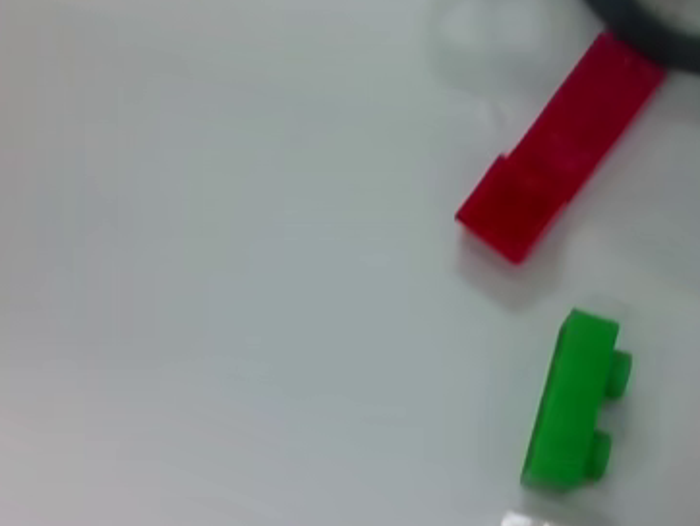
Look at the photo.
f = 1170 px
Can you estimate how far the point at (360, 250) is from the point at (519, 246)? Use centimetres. Roughly 3.2 centimetres.
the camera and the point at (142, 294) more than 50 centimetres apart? no
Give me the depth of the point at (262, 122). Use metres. About 0.244 metres from the camera.
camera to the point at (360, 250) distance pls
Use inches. It's about 9.3 inches away.
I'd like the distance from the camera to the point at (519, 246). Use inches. Depth: 8.9 inches.
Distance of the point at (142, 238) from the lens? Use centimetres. Roughly 23.8 centimetres.
